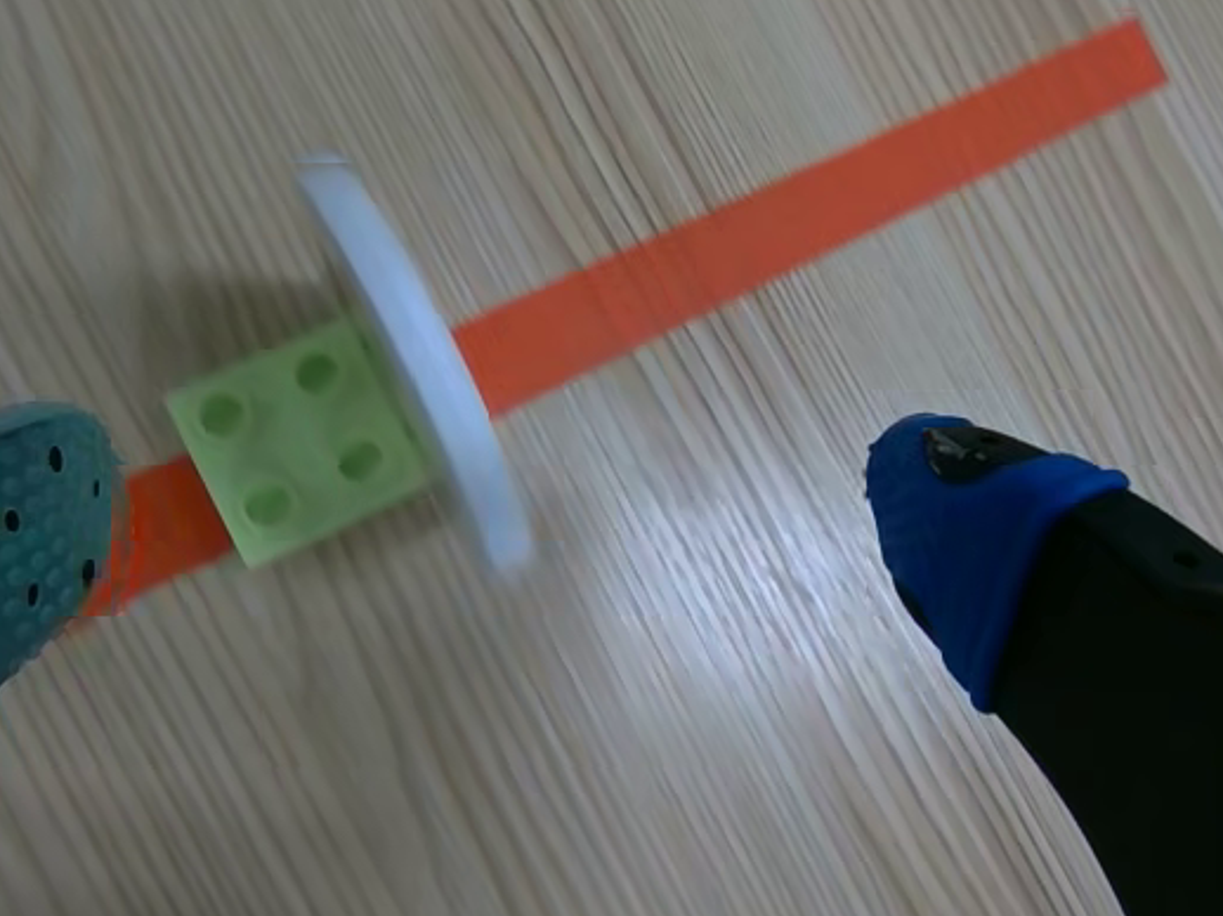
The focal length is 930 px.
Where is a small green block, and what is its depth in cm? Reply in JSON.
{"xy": [298, 445], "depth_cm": 15.1}
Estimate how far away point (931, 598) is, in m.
0.102
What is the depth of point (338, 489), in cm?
15.2
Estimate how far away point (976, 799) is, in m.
0.195
